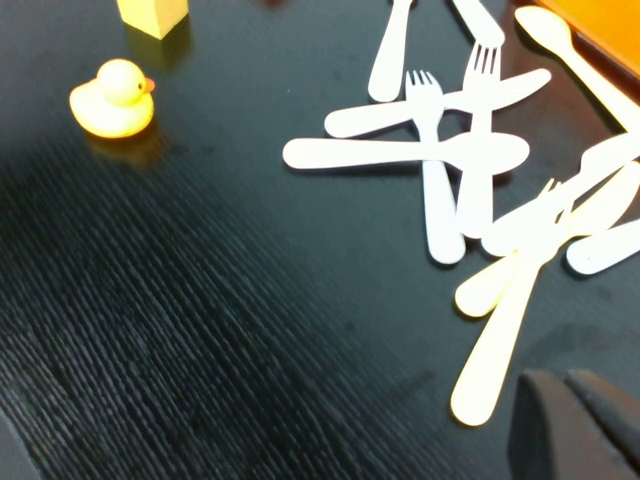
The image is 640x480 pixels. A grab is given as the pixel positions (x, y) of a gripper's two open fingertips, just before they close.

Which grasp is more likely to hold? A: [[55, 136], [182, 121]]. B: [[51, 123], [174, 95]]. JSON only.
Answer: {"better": "B", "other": "slips"}

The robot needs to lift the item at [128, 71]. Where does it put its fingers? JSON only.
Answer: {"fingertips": [[42, 118], [182, 97]]}

